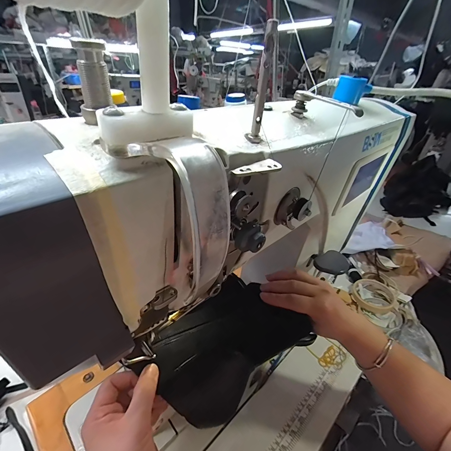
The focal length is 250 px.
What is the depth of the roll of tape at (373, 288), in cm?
57.9
